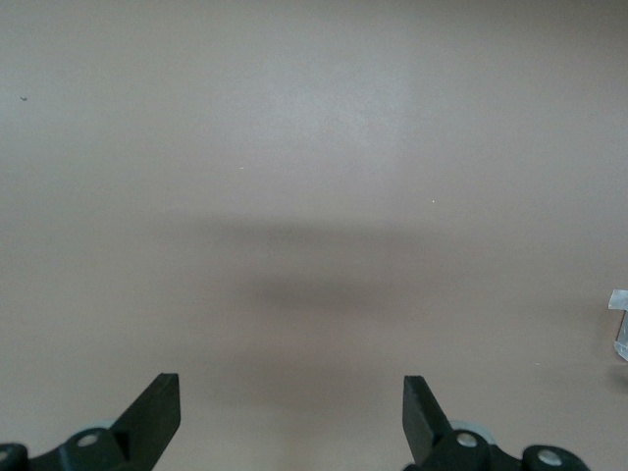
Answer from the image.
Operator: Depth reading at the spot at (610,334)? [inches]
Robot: 22.6 inches.
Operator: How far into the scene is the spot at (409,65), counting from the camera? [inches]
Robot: 19.8 inches.
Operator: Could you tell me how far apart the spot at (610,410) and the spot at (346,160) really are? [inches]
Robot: 22.6 inches.
